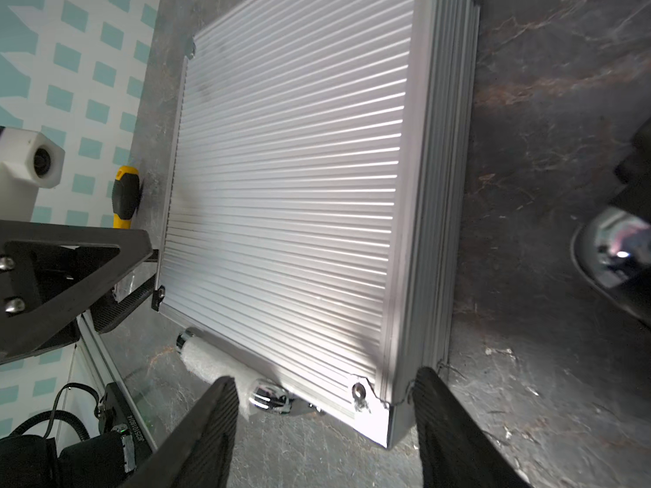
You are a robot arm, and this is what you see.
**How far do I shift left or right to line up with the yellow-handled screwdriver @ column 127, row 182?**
10.8 in left

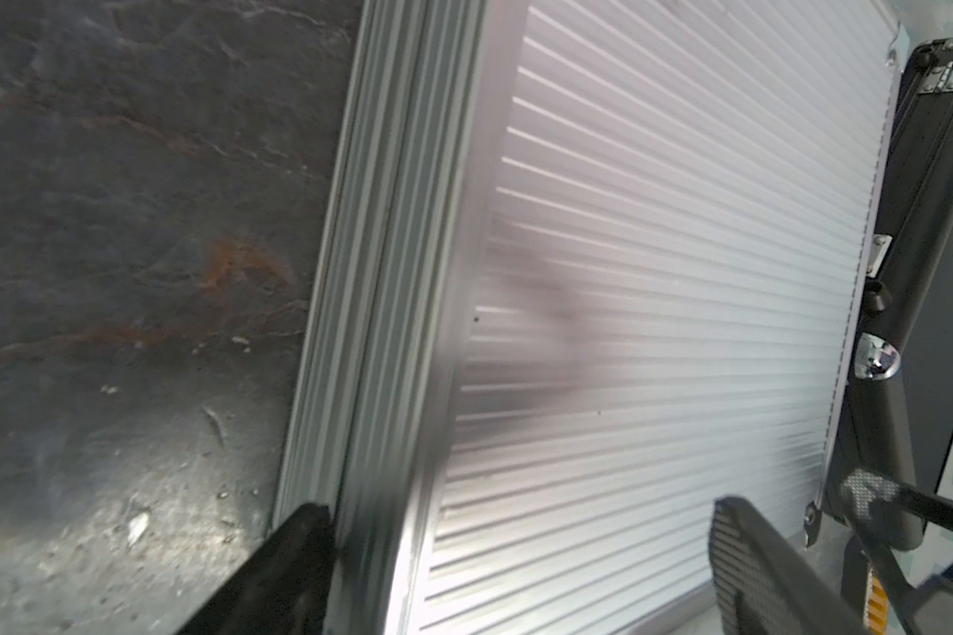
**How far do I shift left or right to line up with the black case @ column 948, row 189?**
9.8 in right

